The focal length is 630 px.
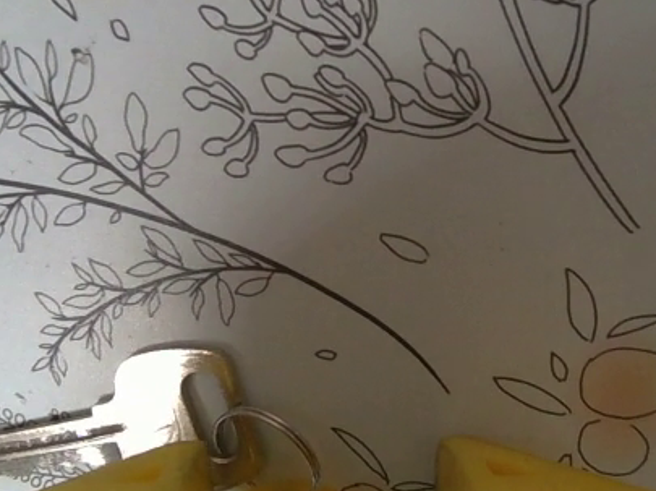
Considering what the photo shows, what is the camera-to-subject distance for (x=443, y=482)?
0.090m

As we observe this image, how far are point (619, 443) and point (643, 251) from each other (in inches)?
1.10

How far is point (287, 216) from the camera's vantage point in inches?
3.42

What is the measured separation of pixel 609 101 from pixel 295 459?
0.067m

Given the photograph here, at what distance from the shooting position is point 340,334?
9.1cm

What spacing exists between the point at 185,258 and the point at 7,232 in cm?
2.8

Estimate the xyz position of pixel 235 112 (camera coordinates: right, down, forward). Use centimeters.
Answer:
(-1.2, -1.8, 8.4)

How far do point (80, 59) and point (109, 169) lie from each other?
0.015 meters

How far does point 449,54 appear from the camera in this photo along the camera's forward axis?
0.078 meters

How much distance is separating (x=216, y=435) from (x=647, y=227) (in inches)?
2.68

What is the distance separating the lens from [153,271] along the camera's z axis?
9.2cm

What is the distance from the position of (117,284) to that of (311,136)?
3.7 cm

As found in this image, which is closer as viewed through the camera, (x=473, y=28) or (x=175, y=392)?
(x=473, y=28)

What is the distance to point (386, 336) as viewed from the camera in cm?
9.0

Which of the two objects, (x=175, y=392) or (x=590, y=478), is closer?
(x=590, y=478)

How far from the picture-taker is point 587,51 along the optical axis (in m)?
0.075

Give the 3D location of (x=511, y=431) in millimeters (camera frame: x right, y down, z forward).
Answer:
(26, 26, 91)

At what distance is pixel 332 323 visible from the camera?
90 millimetres

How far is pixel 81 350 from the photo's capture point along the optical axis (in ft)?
0.322

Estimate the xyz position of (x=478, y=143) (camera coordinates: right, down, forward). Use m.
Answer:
(0.019, -0.013, 0.080)
